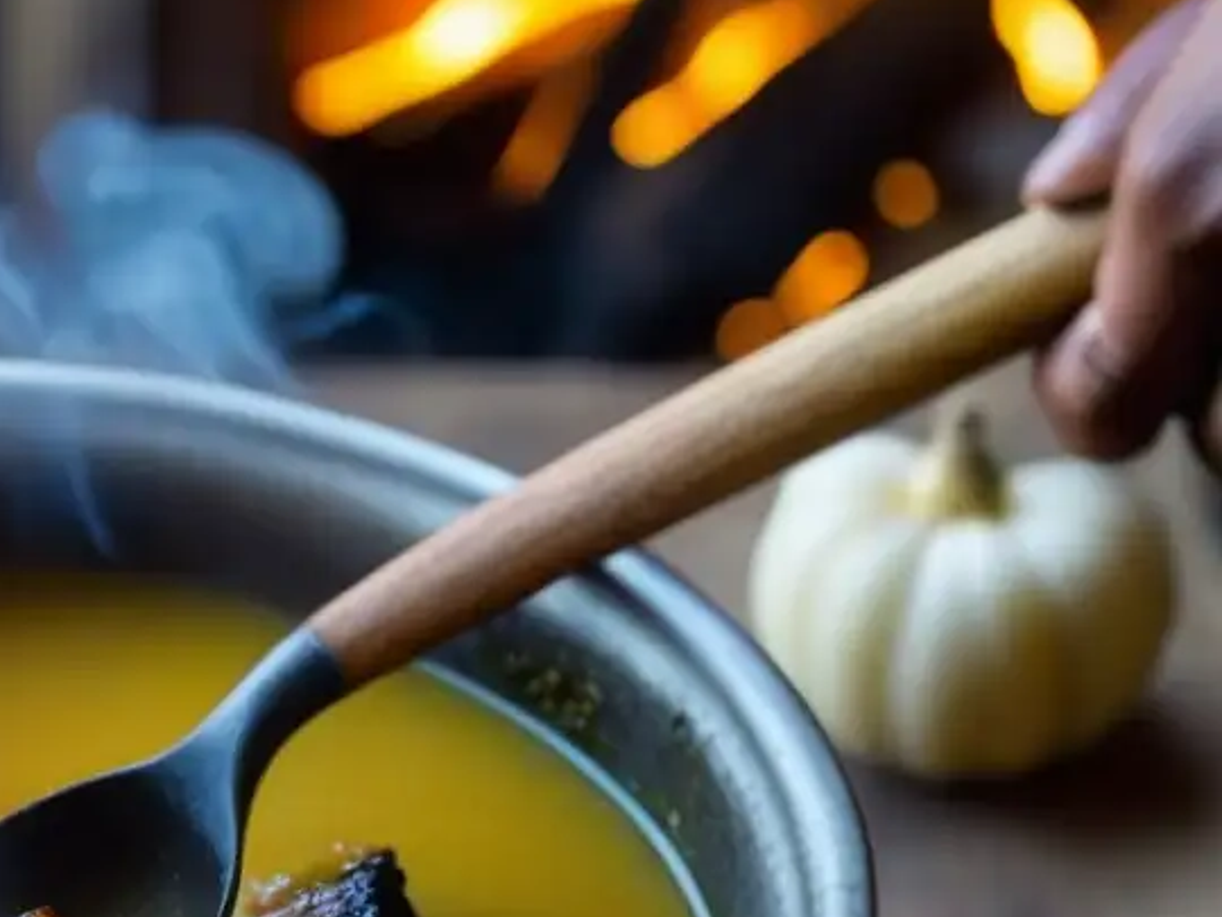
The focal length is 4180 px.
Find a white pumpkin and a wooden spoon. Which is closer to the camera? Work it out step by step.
White pumpkin: at (960, 601), depth ≈ 88.6 cm
Wooden spoon: at (471, 573), depth ≈ 72.8 cm
Depths: 72.8 < 88.6
Answer: wooden spoon
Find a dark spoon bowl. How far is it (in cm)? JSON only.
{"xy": [134, 845], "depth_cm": 73.2}
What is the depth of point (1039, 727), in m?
0.890
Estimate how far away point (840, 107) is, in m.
1.298
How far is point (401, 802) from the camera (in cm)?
77.9
